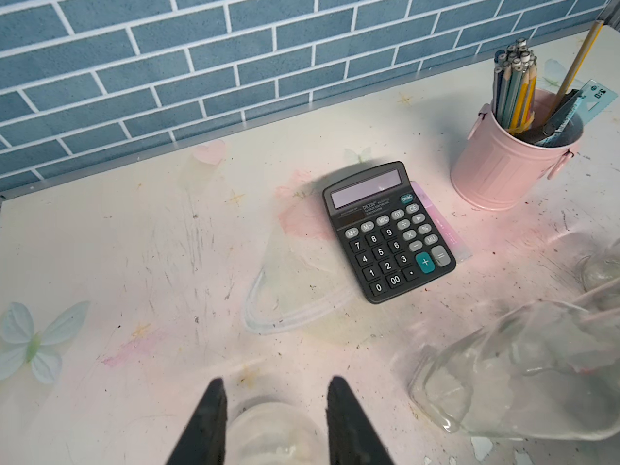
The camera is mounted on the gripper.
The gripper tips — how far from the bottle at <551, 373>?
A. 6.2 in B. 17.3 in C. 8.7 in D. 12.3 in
A.
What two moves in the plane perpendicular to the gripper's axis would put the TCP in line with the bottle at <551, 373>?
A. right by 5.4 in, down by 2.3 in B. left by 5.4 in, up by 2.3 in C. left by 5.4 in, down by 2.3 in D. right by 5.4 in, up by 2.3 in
A.
